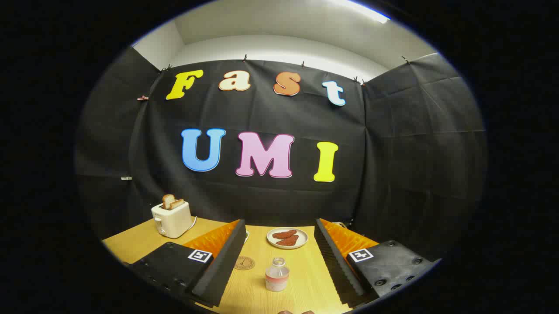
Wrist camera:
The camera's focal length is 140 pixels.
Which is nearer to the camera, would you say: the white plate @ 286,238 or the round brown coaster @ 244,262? I'd say the round brown coaster.
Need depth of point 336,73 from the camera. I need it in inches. Roughly 39.5 in from the viewpoint.
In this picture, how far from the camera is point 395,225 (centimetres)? Roughly 56.6 cm from the viewpoint.
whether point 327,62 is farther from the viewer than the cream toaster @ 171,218 Yes.
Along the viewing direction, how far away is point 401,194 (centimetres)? Somewhere near 60.7 cm.
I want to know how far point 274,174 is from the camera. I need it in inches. That's 32.9 in.
